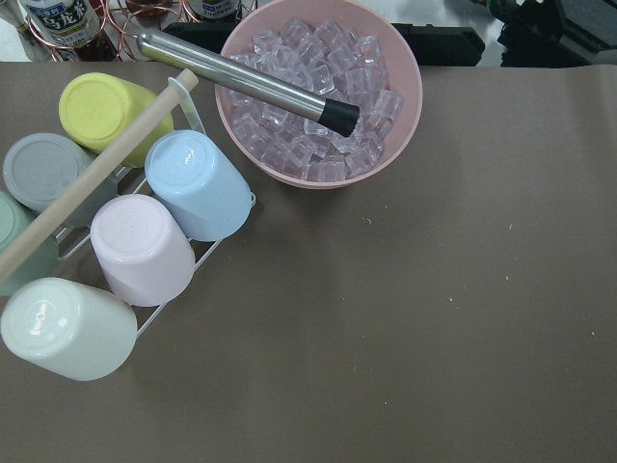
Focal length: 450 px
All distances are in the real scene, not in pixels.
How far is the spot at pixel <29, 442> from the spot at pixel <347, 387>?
31.6 cm
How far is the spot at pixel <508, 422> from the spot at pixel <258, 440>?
26.3 cm
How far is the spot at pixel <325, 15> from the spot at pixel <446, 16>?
31.2 cm
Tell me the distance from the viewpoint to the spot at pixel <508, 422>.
47.4 cm
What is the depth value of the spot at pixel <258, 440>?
45.0 cm
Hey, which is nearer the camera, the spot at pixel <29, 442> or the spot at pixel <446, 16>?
the spot at pixel <29, 442>
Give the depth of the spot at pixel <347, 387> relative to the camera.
46.7 cm
